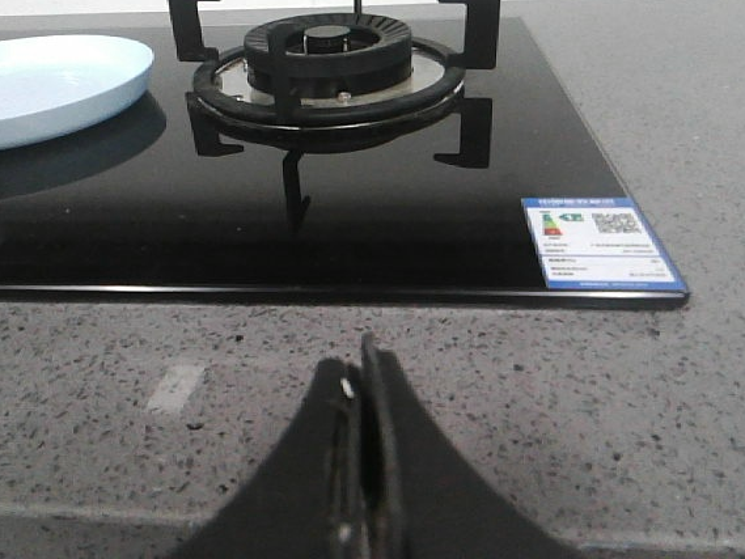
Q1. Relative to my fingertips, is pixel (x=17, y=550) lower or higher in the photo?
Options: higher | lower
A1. lower

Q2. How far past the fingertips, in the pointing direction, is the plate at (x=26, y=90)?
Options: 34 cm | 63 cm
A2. 34 cm

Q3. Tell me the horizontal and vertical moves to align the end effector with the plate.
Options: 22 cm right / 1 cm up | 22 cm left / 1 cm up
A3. 22 cm left / 1 cm up

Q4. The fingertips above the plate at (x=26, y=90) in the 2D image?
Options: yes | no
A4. no

